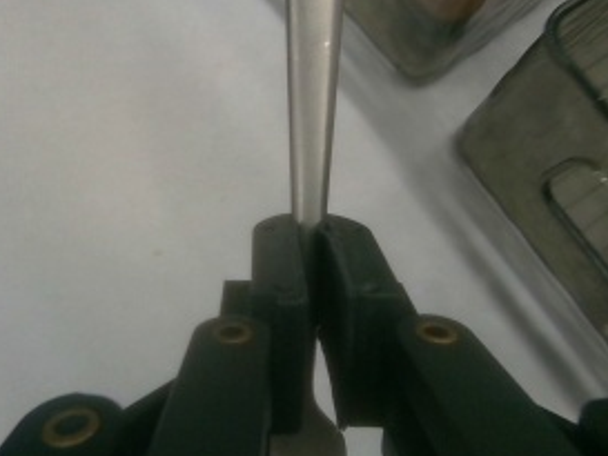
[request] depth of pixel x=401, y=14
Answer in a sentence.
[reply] The camera sees pixel x=401, y=14 at a depth of 175 mm.
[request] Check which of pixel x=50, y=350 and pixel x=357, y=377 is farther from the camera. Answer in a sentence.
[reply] Of the two, pixel x=50, y=350 and pixel x=357, y=377, the farther is pixel x=50, y=350.
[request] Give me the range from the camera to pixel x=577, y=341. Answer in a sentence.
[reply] The estimated depth of pixel x=577, y=341 from the camera is 191 mm.
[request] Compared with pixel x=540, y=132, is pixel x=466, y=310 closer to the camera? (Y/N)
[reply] N
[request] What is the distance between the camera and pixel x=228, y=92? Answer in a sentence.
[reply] From where the picture was taken, pixel x=228, y=92 is about 204 mm away.
